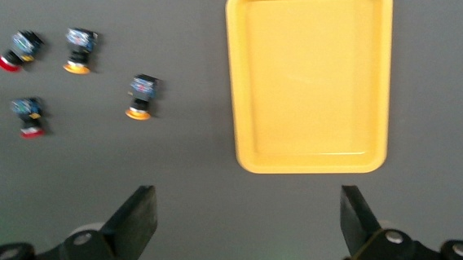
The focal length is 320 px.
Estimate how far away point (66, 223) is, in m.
0.697
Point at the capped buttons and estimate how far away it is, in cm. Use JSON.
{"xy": [80, 50], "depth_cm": 56.6}
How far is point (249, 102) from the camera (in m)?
0.579
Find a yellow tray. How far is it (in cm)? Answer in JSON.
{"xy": [310, 77], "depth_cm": 56.2}
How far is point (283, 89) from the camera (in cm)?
57.2
